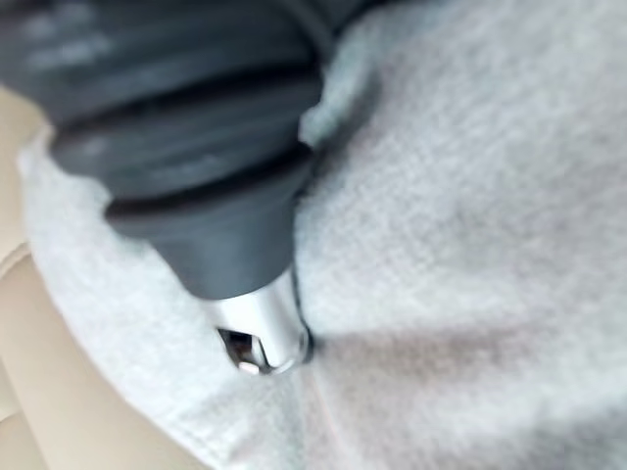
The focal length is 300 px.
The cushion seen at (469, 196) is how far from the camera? Around 6.1 centimetres
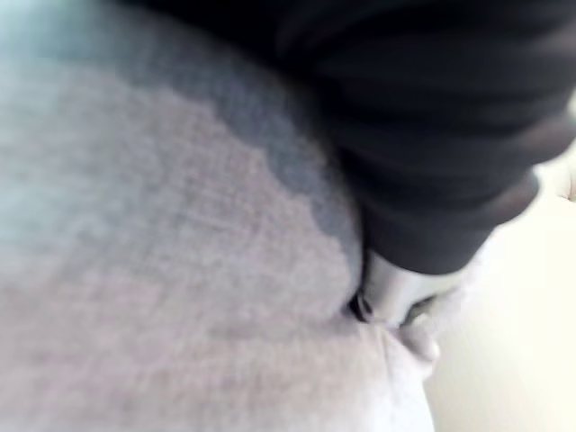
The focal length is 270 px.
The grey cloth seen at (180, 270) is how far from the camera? Around 4.8 centimetres
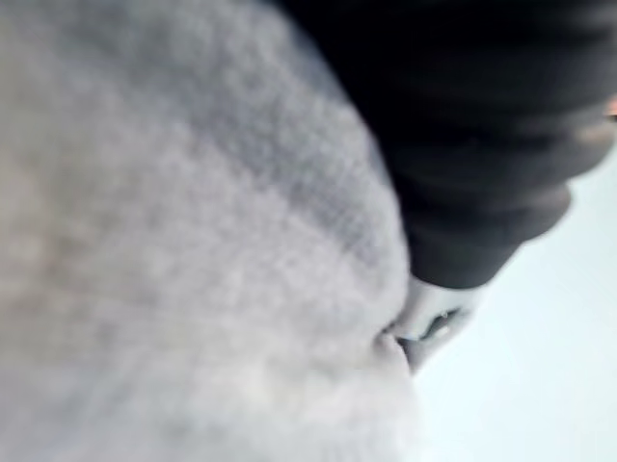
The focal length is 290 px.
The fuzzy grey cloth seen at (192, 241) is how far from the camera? Around 4.3 centimetres
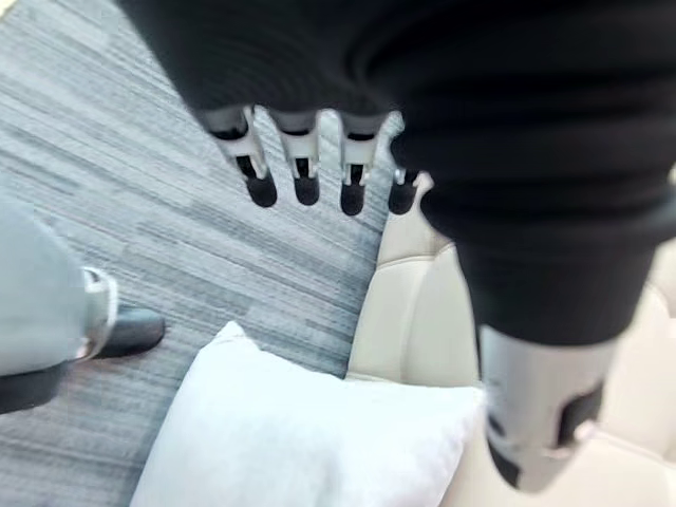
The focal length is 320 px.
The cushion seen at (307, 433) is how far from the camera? Around 25.1 centimetres
